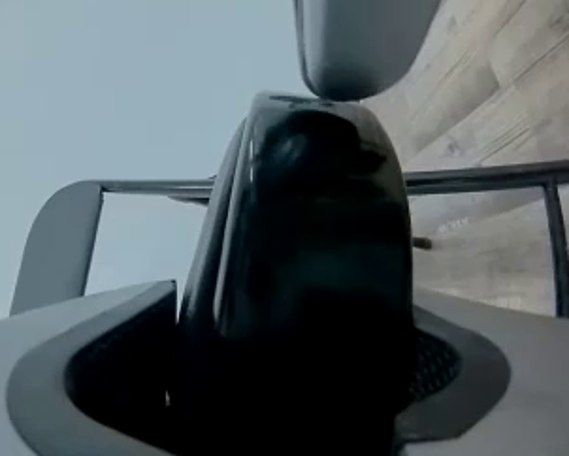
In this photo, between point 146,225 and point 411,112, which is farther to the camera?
point 146,225

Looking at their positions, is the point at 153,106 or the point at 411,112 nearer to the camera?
the point at 411,112

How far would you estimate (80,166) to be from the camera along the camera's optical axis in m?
0.80

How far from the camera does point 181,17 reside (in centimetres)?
97.8

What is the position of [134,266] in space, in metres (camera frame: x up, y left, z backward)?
(-0.140, 0.468, -0.858)

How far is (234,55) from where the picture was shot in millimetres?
977

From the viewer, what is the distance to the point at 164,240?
88.7 cm

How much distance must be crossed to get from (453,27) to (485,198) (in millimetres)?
398

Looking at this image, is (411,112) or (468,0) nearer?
(468,0)

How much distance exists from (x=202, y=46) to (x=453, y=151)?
3.288 feet

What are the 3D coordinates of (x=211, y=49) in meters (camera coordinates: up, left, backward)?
(0.707, 0.294, -0.965)

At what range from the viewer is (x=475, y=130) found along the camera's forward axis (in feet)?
1.55

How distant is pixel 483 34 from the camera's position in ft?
1.36

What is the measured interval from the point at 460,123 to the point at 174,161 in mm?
808

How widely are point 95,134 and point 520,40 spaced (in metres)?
1.19

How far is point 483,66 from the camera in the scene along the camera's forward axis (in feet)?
1.42

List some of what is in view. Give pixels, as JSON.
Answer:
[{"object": "chair seat", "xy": [304, 213]}]

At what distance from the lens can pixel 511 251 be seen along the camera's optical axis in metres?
0.41
